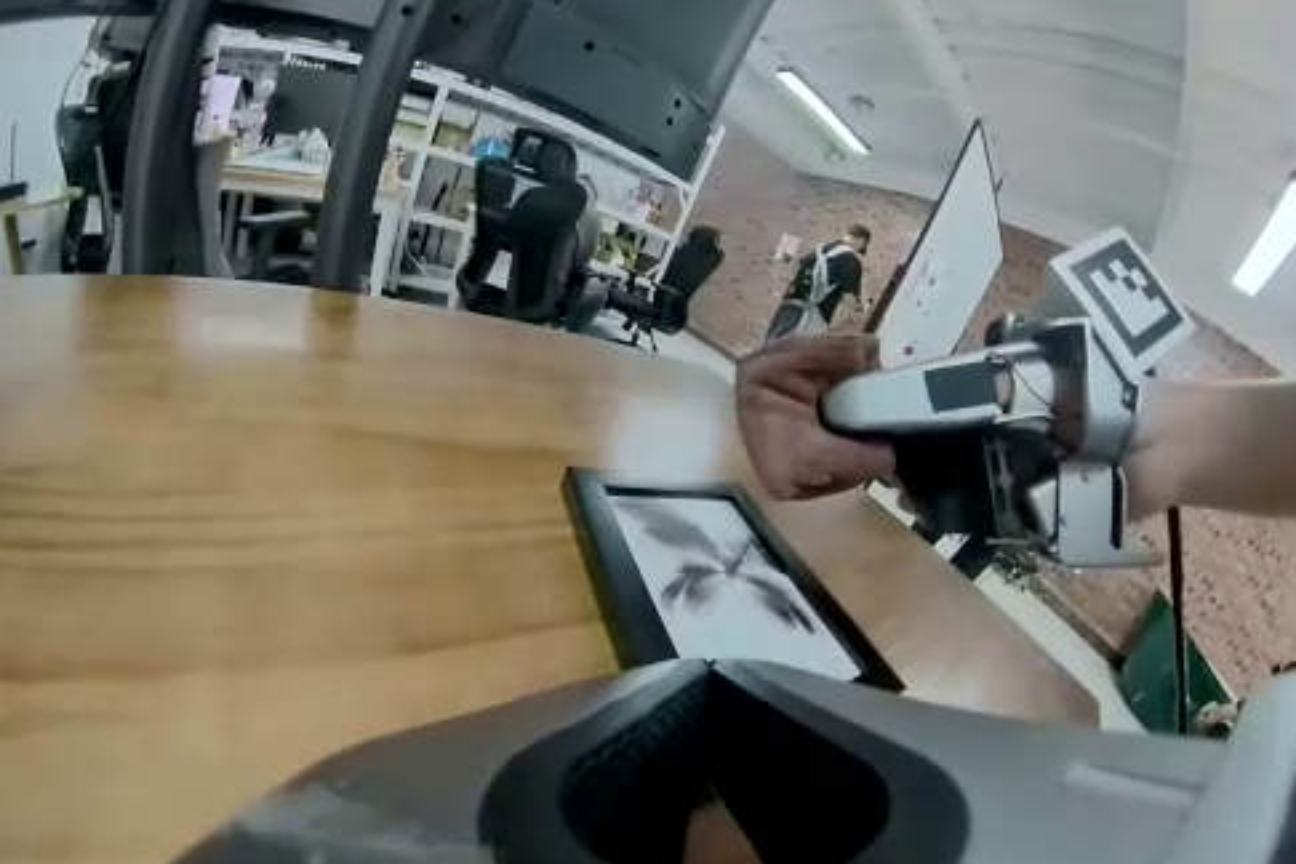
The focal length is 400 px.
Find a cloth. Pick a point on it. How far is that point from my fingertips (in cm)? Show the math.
Where the fingertips would meet: pixel (720, 642), depth ~ 11.0 cm
Cloth: pixel (793, 425), depth ~ 18.9 cm
Forward = object depth - fingertip depth = 18.9 - 11.0 = 7.9 cm
Right of the fingertips ~ 4.0 cm
Down from the fingertips ~ -6.9 cm
Total distance = sqrt(forward**2 + right**2 + down**2) = sqrt(7.9**2 + 4.0**2 + (-6.9)**2) = 11.2 cm
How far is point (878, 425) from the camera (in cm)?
17.4
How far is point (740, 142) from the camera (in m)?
3.88
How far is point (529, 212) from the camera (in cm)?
146.5
